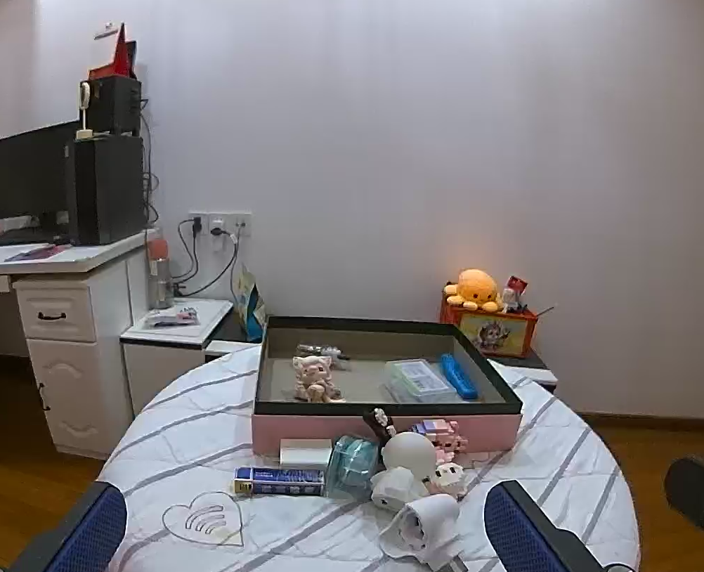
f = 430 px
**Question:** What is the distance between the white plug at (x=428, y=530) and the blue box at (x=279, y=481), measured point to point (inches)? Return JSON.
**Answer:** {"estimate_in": 5.5}

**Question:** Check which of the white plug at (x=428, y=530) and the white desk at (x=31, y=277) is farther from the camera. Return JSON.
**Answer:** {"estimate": "white desk"}

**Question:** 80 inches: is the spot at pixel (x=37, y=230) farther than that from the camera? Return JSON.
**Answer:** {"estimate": false}

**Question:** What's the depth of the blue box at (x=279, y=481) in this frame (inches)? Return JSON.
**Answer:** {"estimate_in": 13.3}

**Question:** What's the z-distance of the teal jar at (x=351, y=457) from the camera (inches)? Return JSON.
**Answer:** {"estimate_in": 13.6}

